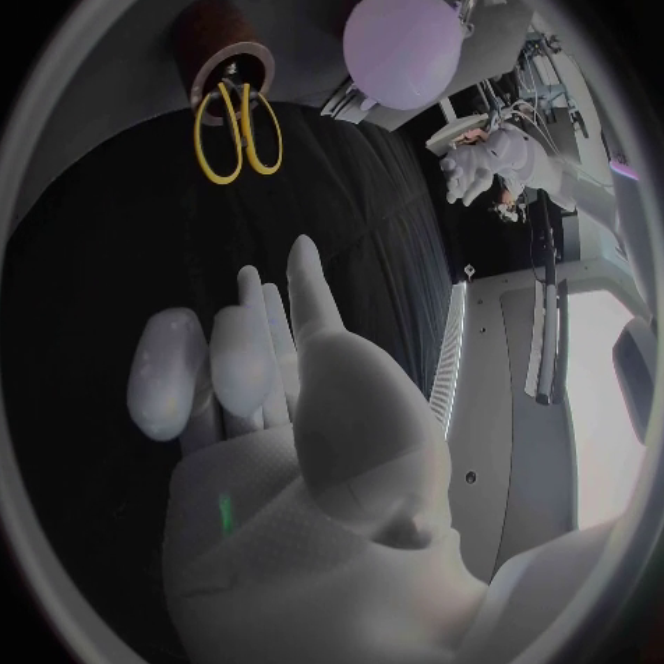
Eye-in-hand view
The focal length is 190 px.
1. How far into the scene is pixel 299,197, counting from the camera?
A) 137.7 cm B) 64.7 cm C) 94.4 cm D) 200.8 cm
B
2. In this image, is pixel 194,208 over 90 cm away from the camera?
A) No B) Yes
A
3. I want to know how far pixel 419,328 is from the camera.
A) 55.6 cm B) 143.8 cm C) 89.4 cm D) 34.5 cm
B
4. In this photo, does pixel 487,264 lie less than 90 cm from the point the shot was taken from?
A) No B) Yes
A
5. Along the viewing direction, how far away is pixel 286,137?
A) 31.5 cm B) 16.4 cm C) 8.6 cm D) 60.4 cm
D
